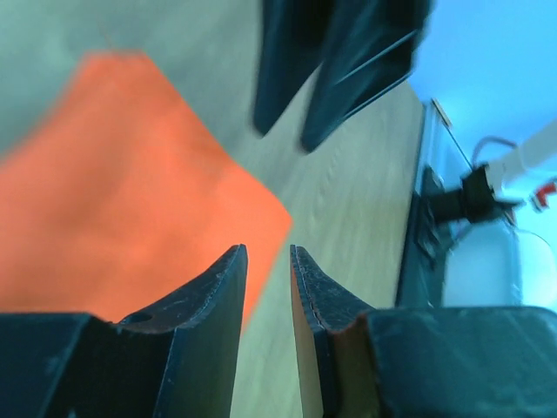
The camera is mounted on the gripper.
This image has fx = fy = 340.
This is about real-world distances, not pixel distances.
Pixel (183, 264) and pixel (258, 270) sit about 0.08 meters from each other.
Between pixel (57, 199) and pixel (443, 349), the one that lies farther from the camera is pixel (57, 199).
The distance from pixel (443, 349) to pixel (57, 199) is 0.25 meters.
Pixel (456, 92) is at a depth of 0.77 meters.
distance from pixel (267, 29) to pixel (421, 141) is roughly 0.63 meters
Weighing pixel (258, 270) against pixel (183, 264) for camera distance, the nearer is pixel (183, 264).
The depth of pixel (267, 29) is 0.17 meters.
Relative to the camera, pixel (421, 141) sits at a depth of 0.72 meters.
